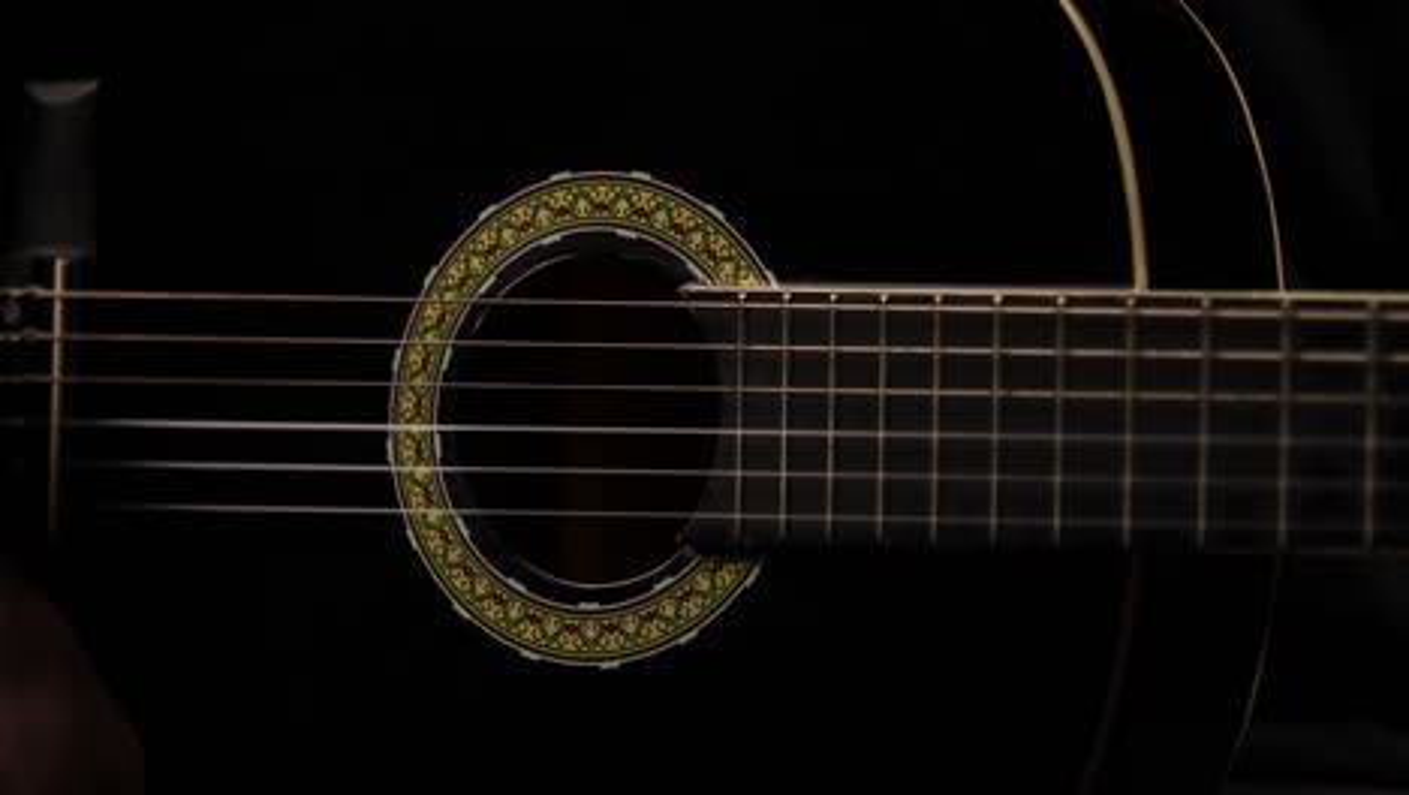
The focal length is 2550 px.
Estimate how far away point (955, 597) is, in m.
0.609
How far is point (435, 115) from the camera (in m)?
0.624
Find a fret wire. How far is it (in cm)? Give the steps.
Pixel: (1058, 426)
Edges: (1055, 546), (1061, 296)
Size in the image = √((1061 - 1055)² + (546 - 296)²) = 250 px
Actual size ≈ 5.8 cm
Distance from the camera = focal length × actual size / size in the image = 2550 × 5.8 / 250 = 59.2 cm
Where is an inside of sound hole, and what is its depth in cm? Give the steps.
Pixel: (570, 411)
Edges: (567, 597), (594, 233)
Size in the image = √((594 - 567)² + (597 - 233)²) = 365 px
Actual size ≈ 9.0 cm
Distance from the camera = focal length × actual size / size in the image = 2550 × 9.0 / 365 = 62.9 cm
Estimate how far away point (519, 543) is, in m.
0.629
